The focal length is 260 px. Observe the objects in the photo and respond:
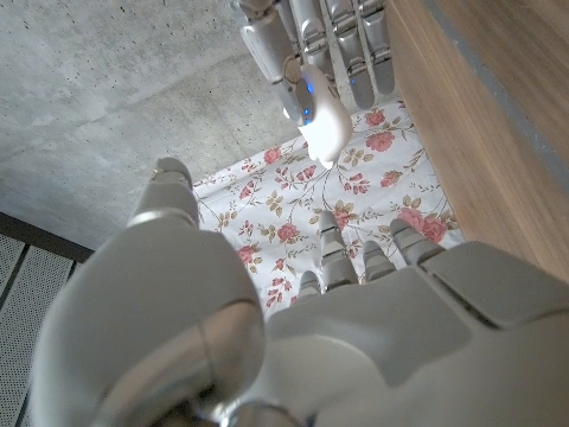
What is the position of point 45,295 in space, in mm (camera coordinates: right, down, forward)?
(-1025, 329, 1202)

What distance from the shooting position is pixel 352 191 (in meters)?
0.622

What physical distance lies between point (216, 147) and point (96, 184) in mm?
503

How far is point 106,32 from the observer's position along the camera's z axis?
2.135 feet

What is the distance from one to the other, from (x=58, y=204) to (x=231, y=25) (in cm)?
100.1

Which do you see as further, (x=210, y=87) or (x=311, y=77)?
(x=210, y=87)

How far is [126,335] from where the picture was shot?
0.133ft

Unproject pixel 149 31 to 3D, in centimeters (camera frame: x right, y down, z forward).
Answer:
(-31.4, -39.4, 65.2)

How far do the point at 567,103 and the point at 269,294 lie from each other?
0.525 metres

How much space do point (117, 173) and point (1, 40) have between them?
1.411ft

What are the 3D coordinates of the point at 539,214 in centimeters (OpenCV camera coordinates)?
(24.6, 0.1, 23.6)

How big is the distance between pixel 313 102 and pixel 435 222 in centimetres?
44.1

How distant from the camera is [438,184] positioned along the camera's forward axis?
53.2cm

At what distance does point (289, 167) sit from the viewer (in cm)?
72.5

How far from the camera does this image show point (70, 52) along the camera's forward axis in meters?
0.681

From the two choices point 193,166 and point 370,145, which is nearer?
point 370,145

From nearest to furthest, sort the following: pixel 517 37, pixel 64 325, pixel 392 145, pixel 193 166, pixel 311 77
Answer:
pixel 64 325 → pixel 311 77 → pixel 517 37 → pixel 392 145 → pixel 193 166

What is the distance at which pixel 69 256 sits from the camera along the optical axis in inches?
52.42

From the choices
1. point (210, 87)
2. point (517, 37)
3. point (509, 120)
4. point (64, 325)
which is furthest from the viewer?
point (210, 87)

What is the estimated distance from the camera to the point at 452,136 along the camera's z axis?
1.291 feet

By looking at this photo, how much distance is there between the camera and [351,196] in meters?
0.619

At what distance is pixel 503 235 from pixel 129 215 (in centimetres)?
132.7

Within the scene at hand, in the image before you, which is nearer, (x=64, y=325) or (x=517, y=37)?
(x=64, y=325)
